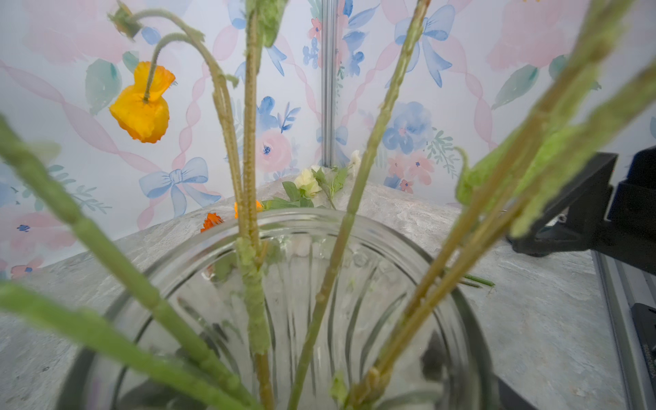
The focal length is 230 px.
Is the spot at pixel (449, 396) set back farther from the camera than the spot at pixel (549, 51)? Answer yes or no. no
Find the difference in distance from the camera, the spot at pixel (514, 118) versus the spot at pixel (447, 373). 40.3 cm
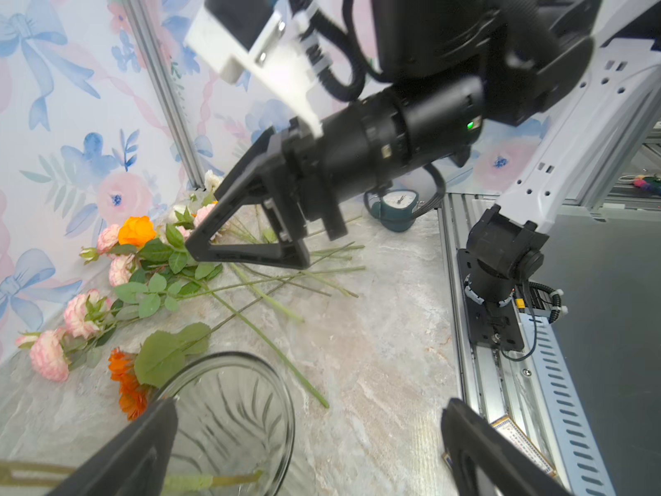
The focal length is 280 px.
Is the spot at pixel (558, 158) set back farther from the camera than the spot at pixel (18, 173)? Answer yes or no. no
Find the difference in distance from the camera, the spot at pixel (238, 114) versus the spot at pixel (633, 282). 19.4 cm
